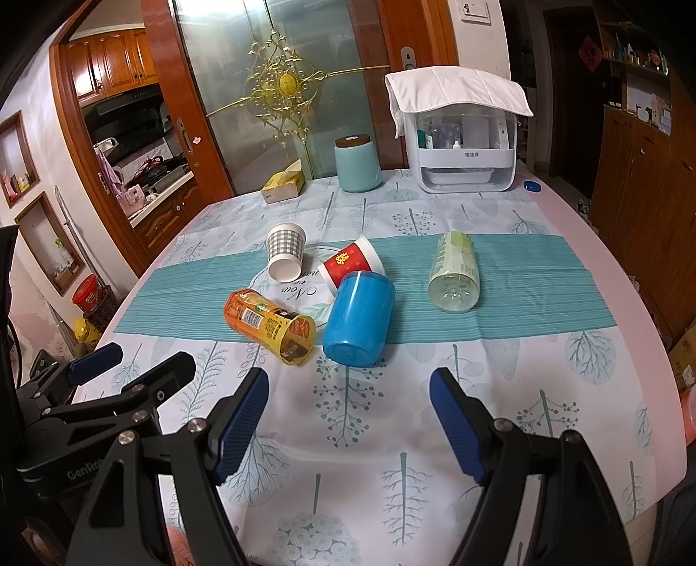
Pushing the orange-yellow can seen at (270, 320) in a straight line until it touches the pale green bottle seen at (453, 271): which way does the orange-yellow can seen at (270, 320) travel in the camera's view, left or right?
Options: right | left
right
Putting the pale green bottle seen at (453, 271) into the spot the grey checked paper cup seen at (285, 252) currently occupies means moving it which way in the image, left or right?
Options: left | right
left
